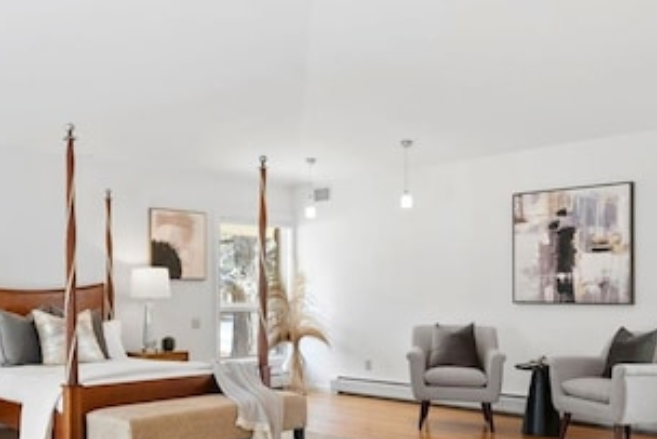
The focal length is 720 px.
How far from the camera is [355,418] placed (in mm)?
6528

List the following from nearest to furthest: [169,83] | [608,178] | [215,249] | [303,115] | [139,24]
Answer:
[139,24] → [169,83] → [303,115] → [608,178] → [215,249]

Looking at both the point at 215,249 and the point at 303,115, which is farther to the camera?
the point at 215,249

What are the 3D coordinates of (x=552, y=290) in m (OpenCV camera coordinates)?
(1.96, 0.66, 6.84)

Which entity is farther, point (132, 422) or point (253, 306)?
point (253, 306)

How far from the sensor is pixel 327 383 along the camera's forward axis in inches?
333

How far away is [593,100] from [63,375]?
13.6 feet

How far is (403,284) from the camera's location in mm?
7942

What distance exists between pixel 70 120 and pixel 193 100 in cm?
105

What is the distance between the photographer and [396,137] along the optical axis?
6461 mm

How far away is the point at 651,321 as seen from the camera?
636 cm

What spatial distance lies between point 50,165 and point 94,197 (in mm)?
535

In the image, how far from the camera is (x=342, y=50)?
13.9 ft

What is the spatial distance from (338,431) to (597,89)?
10.3ft

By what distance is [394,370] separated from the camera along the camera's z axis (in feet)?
25.9

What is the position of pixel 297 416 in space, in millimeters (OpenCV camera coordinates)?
(-207, 1274, 4597)

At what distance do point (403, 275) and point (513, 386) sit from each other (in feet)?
5.32

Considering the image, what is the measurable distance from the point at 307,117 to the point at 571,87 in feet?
5.93

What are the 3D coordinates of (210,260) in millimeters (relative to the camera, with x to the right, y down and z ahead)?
(-1298, 454, 7800)

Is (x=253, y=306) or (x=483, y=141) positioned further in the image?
(x=253, y=306)

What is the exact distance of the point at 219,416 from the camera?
4158 mm

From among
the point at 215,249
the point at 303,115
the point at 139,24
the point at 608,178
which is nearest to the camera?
the point at 139,24

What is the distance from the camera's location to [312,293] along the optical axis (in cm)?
872
